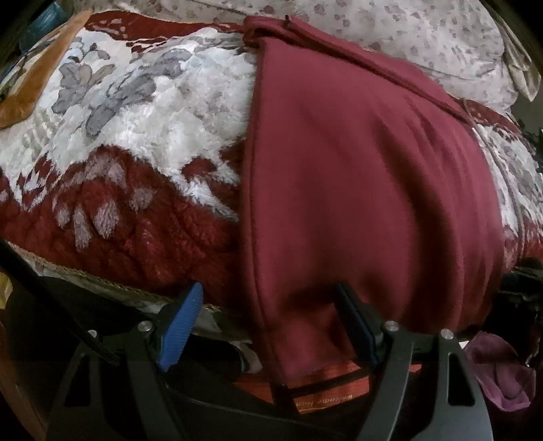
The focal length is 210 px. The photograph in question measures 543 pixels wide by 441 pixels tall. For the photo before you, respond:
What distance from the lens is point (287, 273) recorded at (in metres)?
0.109

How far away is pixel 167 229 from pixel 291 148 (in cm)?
9.0

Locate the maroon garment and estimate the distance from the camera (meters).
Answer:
[367,189], 0.124 meters

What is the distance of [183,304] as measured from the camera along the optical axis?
87 mm

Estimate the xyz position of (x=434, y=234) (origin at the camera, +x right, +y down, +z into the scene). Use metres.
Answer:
(0.123, 0.005, 0.118)

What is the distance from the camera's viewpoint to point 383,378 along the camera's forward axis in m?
0.044

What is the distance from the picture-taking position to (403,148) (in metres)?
0.136

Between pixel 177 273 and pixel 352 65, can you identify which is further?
pixel 352 65

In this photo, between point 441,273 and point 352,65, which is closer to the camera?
point 441,273

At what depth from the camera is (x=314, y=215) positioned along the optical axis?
0.116 meters

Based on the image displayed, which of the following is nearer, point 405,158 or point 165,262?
point 165,262

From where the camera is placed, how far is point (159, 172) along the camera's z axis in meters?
0.114

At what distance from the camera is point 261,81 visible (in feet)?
0.455

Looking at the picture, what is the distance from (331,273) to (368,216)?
1.72 inches

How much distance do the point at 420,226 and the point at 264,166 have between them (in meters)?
0.119

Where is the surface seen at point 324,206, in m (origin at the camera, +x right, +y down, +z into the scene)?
(0.032, -0.012, 0.118)

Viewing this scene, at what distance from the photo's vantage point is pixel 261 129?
0.124 m

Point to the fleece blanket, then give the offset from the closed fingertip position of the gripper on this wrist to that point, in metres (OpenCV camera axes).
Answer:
[142, 145], offset (-0.085, -0.090, -0.015)

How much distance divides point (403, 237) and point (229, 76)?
193 mm

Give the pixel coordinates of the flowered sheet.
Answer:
(390,24)
